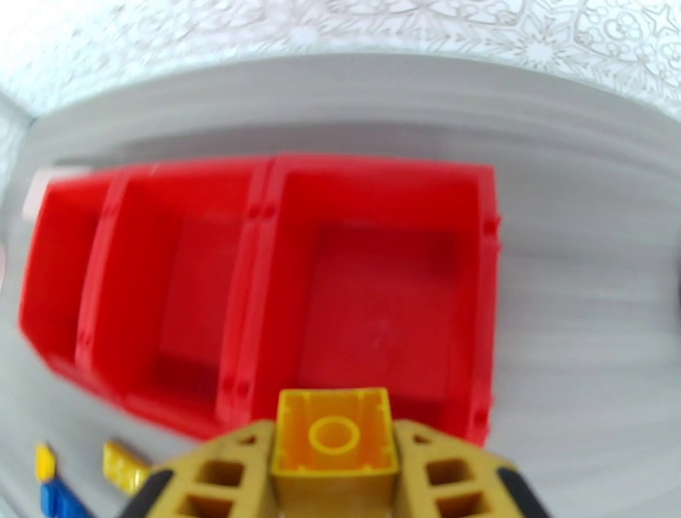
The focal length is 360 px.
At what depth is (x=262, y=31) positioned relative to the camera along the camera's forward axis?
30.7 centimetres

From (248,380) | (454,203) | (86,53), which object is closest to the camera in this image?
(248,380)

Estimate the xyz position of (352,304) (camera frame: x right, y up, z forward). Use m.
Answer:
(0.010, -0.029, 0.239)

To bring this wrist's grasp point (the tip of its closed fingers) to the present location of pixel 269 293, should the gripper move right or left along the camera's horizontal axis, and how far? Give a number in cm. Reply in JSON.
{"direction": "left", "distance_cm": 3.6}

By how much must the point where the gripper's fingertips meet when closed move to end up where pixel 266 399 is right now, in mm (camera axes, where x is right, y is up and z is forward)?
(-39, -23, 83)

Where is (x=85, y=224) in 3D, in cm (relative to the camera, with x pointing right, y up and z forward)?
(-25.2, 3.6, 28.6)

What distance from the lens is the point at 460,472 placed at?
2.73 inches

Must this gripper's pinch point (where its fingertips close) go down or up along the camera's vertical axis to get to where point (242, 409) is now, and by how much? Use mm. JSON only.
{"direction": "down", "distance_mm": 22}

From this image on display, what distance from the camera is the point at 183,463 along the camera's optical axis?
0.065m

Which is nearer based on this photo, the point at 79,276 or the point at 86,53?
the point at 79,276

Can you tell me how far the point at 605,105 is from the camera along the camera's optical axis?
242 millimetres

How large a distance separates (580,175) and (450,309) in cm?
16.1

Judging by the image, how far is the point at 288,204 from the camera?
7.39 inches

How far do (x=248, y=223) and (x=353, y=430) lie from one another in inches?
5.07

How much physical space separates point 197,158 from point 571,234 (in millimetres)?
321

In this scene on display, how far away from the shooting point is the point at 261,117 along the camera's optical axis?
0.297m

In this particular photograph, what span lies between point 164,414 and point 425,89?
1.056ft

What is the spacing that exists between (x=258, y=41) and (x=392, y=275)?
0.287 metres

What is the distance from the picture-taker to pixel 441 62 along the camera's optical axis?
0.281 m

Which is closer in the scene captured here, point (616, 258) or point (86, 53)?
point (616, 258)

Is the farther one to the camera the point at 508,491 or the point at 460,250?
the point at 460,250

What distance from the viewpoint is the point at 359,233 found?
249 mm

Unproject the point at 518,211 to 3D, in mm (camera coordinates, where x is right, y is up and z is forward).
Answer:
(133, 36, 235)

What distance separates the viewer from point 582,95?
24.8 centimetres

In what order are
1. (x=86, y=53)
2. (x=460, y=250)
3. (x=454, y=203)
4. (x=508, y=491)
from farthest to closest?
1. (x=86, y=53)
2. (x=460, y=250)
3. (x=454, y=203)
4. (x=508, y=491)

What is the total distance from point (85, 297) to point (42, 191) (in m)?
0.248

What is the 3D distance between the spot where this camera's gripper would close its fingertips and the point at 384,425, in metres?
0.015
